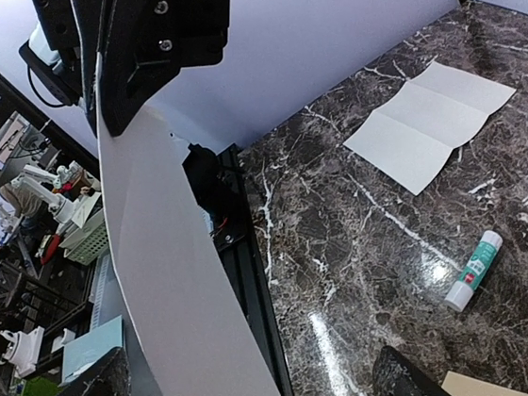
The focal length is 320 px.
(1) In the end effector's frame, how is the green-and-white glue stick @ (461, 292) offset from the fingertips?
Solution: Right 20.6 centimeters, down 10.5 centimeters and forward 13.8 centimeters.
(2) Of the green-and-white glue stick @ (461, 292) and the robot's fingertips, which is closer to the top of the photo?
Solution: The green-and-white glue stick @ (461, 292).
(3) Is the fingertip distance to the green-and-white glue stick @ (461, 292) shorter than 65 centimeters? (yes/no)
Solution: Yes.
